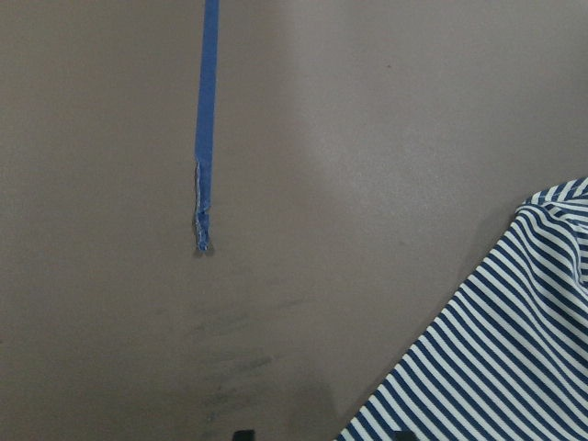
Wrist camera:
- i need the depth for the surface at <43, 134>
Answer in centimetres. Round it. Don't use digits.
- Twenty-four centimetres
- How do the surface at <299, 322> and the surface at <212, 172> compare, which is closer to the camera?
- The surface at <299, 322>
- I want to know how far the surface at <549, 406> is from the camera. Answer in centimetres. Round it. Don't use digits.
- Nineteen centimetres
- Depth estimate for the surface at <137, 64>, please. Answer in centimetres. Round it. Don't use digits.
- Twenty-seven centimetres
- The surface at <144, 209>: more than 54 centimetres from the lens or not?
- Nope
